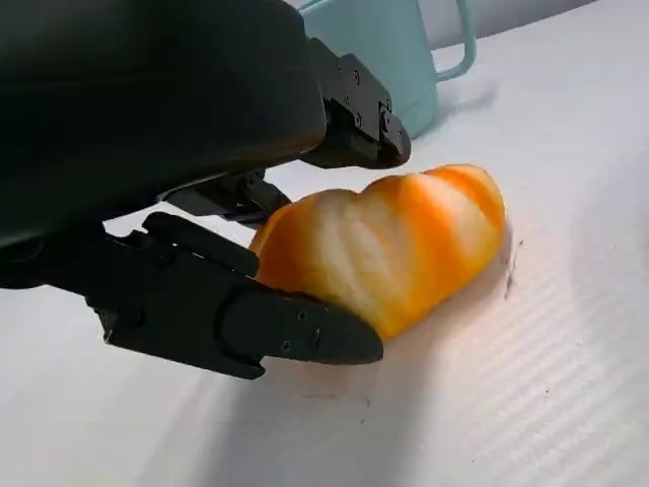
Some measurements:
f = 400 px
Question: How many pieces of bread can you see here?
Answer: There is one piece of bread.

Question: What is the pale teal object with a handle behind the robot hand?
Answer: A mug.

Question: Depth estimate for the spot at pixel (173, 323), please.
Answer: 84 millimeters

Question: Is the spot at pixel (522, 277) more in the foreground than the mug at (401, 46)? Yes or no?
Answer: Yes

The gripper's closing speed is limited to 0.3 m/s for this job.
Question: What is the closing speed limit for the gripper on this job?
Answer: The gripper's closing speed is limited to 0.3 m/s.

Question: Range to the bread at (395, 245)?
Answer: 128 millimeters

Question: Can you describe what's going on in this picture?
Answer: A black robot hand has its fingers around an orange and cream piece of bread on a white surface. A pale teal mug stands behind it.

